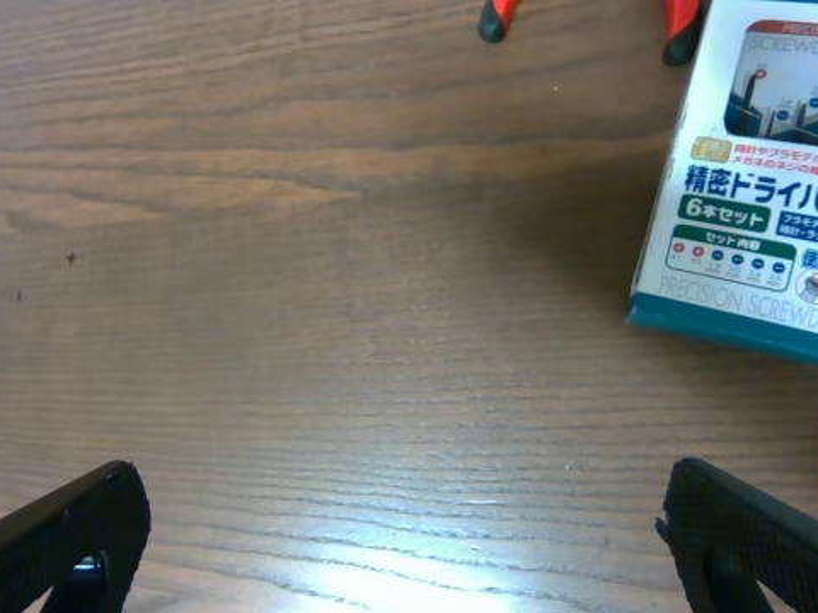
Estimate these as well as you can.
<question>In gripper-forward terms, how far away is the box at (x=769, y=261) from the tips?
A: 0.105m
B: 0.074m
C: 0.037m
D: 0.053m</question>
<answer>A</answer>
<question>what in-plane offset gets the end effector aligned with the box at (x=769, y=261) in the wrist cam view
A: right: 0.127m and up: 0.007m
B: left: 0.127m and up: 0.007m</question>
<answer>A</answer>
